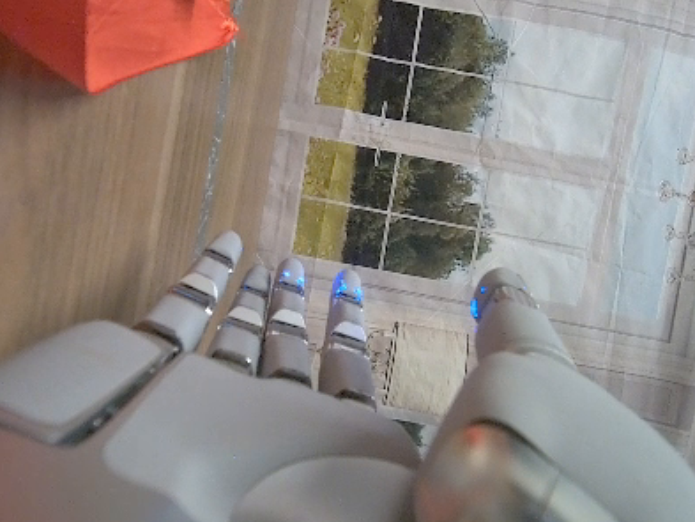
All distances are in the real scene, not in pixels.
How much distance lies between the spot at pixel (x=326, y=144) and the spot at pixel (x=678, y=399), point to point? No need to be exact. 610 millimetres
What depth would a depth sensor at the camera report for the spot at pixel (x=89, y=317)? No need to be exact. 154 millimetres
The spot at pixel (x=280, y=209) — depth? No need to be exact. 549 millimetres
